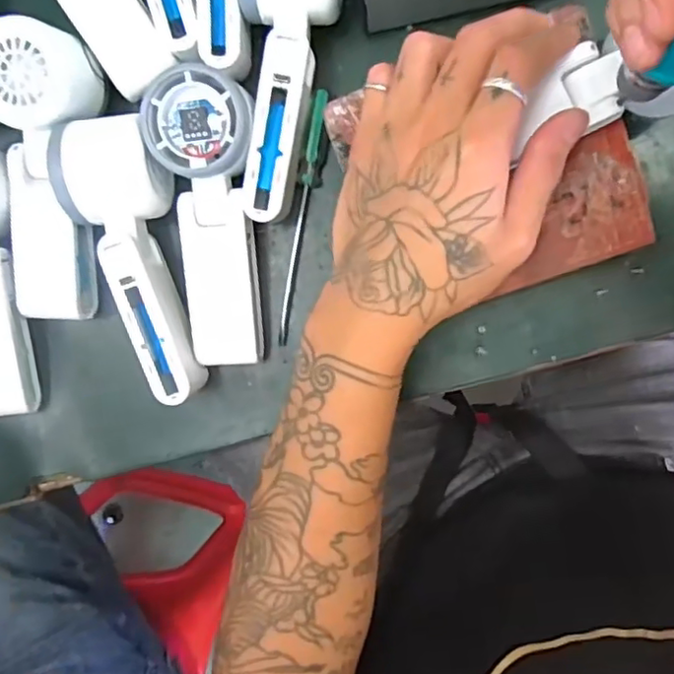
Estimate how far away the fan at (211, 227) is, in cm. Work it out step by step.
Edges: (194, 62), (207, 365)
True size ≈ 17.5 cm
Size in pixels = √((207 - 194)² + (365 - 62)²) = 303 px
Focal length ≈ 620 px
Distance from the camera = focal length × true size / size in pixels = 620 × 17.5 / 303 = 35.8 cm
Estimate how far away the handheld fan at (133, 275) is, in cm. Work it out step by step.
Edges: (73, 121), (201, 388)
True size ≈ 17.3 cm
Size in pixels = √((201 - 73)² + (388 - 121)²) = 296 px
Distance from the camera = focal length × true size / size in pixels = 620 × 17.3 / 296 = 36.2 cm
